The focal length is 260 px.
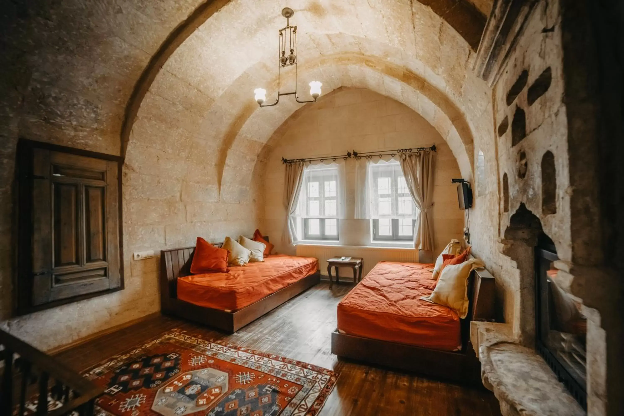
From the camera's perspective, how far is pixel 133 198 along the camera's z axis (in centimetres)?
332

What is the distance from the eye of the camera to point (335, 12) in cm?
270

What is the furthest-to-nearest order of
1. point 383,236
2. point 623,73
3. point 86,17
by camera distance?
point 383,236 > point 86,17 > point 623,73

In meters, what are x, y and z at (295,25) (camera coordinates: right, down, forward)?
(-0.20, -2.17, 3.07)

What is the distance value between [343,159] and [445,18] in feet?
11.1

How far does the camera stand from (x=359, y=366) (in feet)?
7.47

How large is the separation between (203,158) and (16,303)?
8.94ft

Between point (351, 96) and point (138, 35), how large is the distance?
352cm

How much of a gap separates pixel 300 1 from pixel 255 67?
127cm

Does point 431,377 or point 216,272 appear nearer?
point 431,377

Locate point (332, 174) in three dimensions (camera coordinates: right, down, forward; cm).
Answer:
(41, -69, 527)

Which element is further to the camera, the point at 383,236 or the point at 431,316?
the point at 383,236

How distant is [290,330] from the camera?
2.98 m

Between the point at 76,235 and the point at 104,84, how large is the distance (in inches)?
66.1

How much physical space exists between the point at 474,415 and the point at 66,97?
14.7ft

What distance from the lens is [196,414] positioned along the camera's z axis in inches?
69.4

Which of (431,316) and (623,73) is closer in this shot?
(623,73)

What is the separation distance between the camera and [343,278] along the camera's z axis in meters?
4.98

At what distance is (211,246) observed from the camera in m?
4.07

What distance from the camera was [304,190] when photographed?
217 inches

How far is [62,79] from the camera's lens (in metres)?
2.54

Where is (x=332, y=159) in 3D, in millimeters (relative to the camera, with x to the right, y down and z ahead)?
(410, -973, 5168)

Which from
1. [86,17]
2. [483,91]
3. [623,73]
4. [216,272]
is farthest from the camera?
[216,272]
